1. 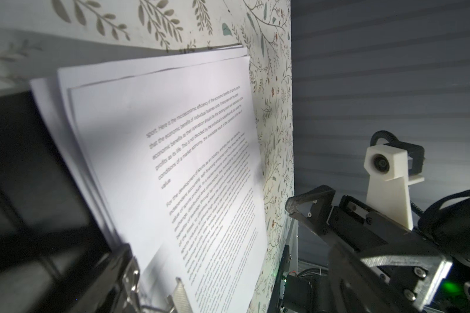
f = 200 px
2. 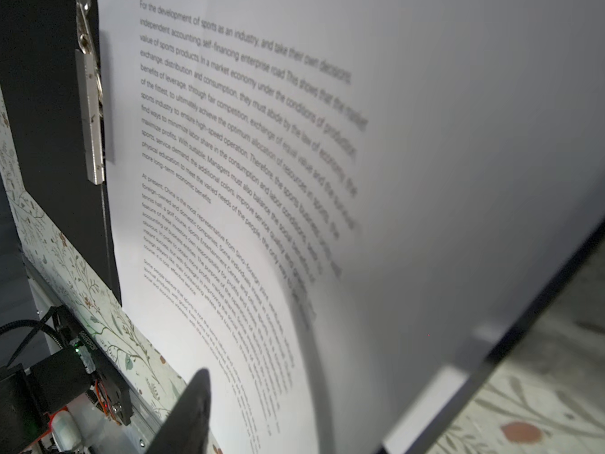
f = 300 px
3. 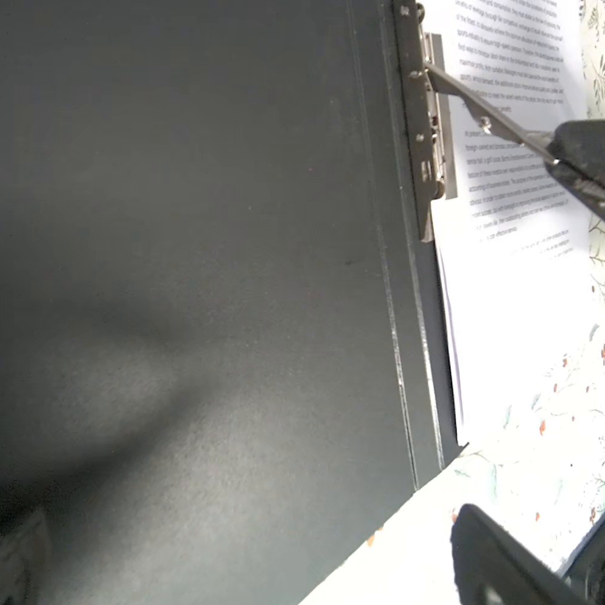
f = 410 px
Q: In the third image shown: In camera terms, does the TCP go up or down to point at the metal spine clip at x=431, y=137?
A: It's up.
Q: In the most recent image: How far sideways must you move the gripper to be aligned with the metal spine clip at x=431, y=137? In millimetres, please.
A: Something like 83 mm right.
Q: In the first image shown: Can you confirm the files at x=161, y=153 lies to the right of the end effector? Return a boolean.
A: false
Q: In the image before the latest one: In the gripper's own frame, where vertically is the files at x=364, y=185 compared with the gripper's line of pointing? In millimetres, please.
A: Around 52 mm up, I think.
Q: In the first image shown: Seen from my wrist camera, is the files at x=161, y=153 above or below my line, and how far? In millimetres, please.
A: Nudge it 25 mm up.
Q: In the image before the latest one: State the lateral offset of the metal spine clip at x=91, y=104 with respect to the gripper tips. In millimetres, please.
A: 106 mm left, approximately.
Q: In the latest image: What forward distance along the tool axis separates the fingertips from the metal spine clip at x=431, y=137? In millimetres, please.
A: About 128 mm, forward only.
